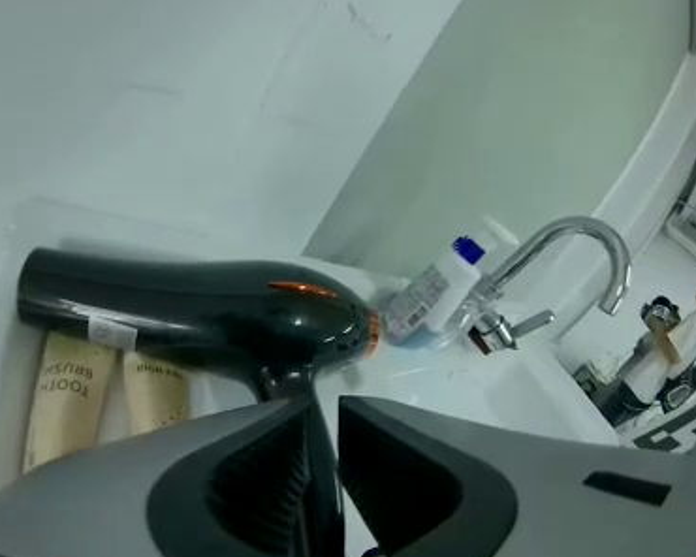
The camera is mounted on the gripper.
(1) Which is the more faraway one, the surface at (x=279, y=217) or the dryer at (x=189, y=305)?
Solution: the surface at (x=279, y=217)
(2) How far is the surface at (x=552, y=127) away from the dryer at (x=189, y=305)?
Solution: 78.9 centimetres
(3) Which one is less deep in the scene, the surface at (x=403, y=31) or the surface at (x=544, y=172)?
Solution: the surface at (x=403, y=31)
(4) Camera distance of the surface at (x=221, y=106)?
Solution: 15.5 centimetres
(5) dist the surface at (x=275, y=228) to the surface at (x=403, y=31)?
Solution: 19.2 centimetres
(6) Could you estimate how far the surface at (x=552, y=127) is from the camera?
Solution: 54.7 centimetres
